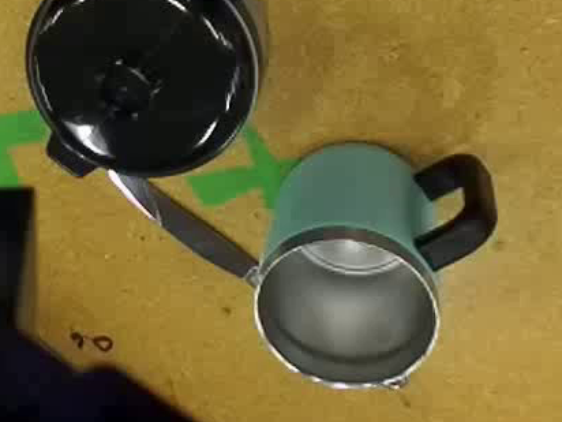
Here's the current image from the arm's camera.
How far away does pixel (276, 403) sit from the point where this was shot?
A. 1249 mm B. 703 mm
B
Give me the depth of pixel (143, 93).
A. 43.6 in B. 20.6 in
B
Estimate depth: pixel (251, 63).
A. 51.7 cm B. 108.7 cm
A
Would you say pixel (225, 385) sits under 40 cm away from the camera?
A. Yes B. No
B
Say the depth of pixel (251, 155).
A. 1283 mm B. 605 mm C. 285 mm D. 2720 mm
B
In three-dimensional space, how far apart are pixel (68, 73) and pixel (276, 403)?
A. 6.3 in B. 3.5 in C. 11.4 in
C
